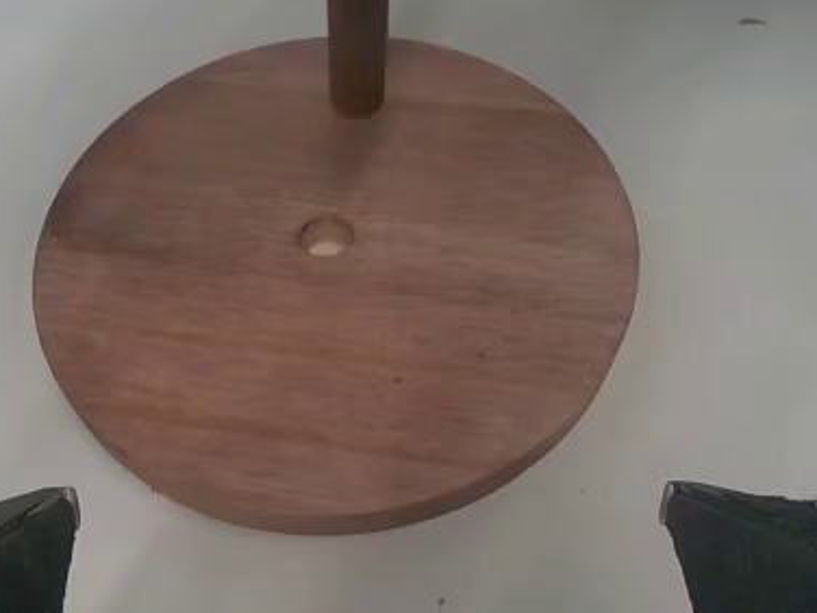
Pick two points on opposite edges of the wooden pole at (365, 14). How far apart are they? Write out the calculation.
Actual size ~ 1.3 cm
Endpoints: (329, 14), (387, 14)
Apparent size = 387 - 329 = 58 px
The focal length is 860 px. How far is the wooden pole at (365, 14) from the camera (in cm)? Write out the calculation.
Distance from the camera = focal length * actual size / apparent size = 860 * 1.3 / 58 = 19.3 cm
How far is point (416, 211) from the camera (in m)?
0.202
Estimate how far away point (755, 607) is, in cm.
8.3
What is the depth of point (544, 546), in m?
0.174
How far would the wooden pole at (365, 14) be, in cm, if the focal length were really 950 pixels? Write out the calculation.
Distance from the camera = focal length * actual size / apparent size = 950 * 1.3 / 58 = 21.3 cm
